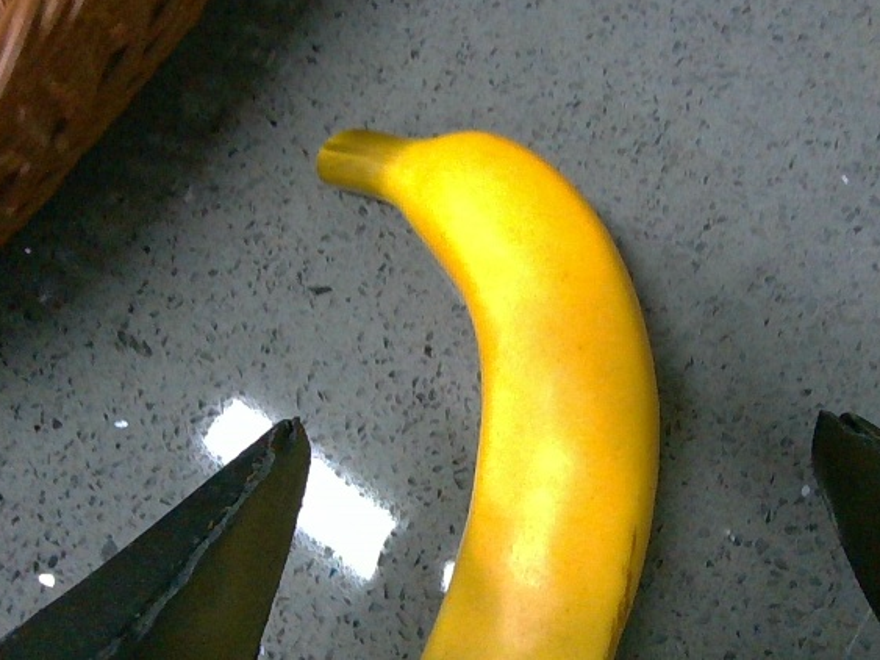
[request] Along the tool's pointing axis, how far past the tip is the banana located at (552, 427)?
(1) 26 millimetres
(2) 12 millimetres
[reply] (2) 12 millimetres
